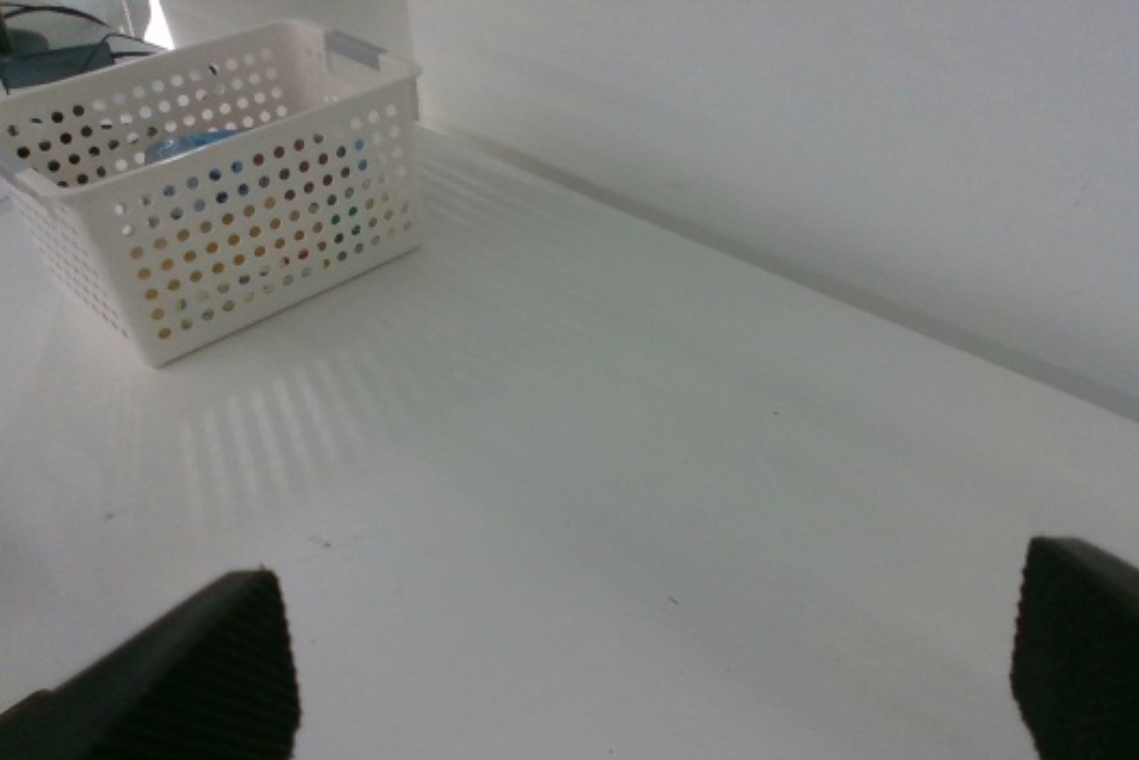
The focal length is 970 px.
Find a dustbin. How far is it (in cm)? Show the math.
Position in the image: (231, 206)
Edges: (39, 242), (413, 141)
Size in pixels = sqrt((413 - 39)^2 + (242 - 141)^2) = 387 px
Real size ≈ 25.9 cm
Distance = focal length * real size / size in pixels = 970 * 25.9 / 387 = 64.9 cm
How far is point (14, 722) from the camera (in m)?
0.089
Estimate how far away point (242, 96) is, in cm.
80.6
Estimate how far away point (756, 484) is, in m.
0.565
